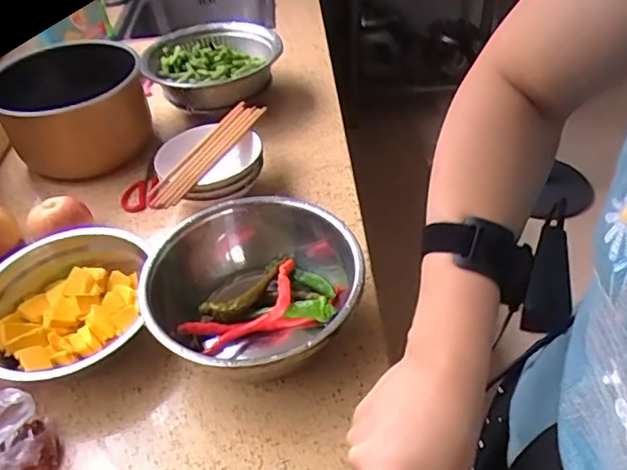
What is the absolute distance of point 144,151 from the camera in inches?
37.55

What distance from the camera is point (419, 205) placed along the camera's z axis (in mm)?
2493

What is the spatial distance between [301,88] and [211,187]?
39.9 centimetres

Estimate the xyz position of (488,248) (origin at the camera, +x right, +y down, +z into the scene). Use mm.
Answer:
(112, 9, 343)

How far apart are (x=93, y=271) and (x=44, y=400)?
15.9 centimetres

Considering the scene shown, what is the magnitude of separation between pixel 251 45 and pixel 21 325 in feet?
2.28

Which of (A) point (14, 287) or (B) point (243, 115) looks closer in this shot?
(A) point (14, 287)

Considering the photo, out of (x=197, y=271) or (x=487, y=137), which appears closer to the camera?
(x=487, y=137)

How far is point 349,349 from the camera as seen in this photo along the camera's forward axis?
0.60 metres

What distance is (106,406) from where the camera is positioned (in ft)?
1.88

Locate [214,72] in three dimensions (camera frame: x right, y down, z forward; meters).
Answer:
(-0.182, -0.299, 0.984)

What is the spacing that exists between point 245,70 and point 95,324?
1.887 feet

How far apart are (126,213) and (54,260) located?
0.505 feet

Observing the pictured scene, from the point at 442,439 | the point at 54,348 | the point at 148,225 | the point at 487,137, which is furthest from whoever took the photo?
the point at 148,225

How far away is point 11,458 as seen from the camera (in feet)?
1.63

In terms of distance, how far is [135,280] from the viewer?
670mm

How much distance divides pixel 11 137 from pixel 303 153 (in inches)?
18.18

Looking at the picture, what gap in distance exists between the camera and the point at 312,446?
520mm

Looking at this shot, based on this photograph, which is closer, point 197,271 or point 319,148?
point 197,271

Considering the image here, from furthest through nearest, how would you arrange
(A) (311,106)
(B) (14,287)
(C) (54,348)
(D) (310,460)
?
(A) (311,106), (B) (14,287), (C) (54,348), (D) (310,460)

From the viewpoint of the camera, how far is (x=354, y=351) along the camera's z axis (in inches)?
23.76

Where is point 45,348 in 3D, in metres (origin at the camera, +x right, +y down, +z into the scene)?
(-0.295, 0.124, 0.589)

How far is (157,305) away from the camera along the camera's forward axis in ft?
2.23
